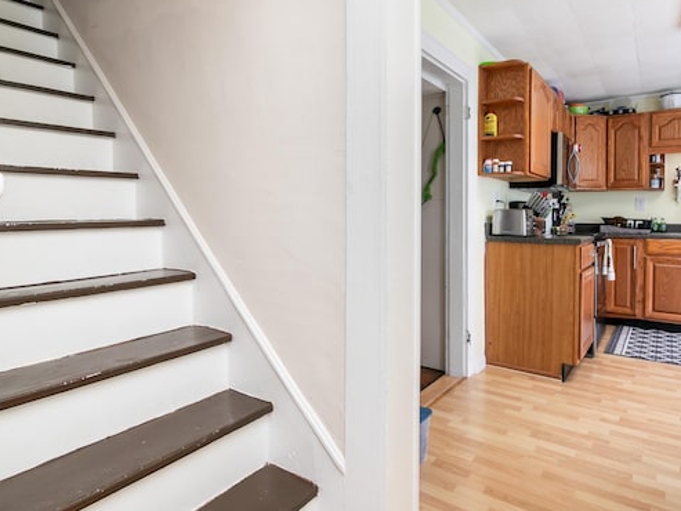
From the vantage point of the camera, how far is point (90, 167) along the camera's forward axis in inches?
76.1

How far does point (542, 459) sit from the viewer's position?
1998 mm

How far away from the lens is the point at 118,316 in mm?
1457

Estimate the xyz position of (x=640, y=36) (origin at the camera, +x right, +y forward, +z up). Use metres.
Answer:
(2.10, 3.03, 1.54)

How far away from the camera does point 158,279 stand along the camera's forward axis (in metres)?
1.53

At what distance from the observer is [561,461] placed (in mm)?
1968

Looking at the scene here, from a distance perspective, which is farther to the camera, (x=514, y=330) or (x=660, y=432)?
(x=514, y=330)

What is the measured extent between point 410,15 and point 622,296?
13.2ft

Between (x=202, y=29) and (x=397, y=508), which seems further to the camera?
(x=202, y=29)

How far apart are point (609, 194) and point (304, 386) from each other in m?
4.69

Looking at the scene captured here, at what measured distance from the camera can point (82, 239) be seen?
155cm

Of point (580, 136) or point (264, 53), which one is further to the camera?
point (580, 136)

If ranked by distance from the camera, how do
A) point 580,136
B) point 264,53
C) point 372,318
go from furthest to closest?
point 580,136
point 264,53
point 372,318

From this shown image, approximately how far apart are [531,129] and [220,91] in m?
2.31

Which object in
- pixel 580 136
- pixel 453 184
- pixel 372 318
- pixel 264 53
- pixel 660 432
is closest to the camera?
pixel 372 318

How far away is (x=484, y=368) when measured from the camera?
3.22 metres

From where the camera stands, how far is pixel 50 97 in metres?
1.97

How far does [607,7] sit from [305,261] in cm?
263

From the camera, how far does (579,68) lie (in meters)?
3.70

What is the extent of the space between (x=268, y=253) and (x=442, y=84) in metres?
2.16

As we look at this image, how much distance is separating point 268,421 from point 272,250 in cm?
52

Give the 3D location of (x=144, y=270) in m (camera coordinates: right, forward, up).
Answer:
(-0.71, 1.72, -0.05)

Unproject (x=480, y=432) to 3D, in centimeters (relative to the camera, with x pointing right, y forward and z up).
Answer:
(72, 227, -91)
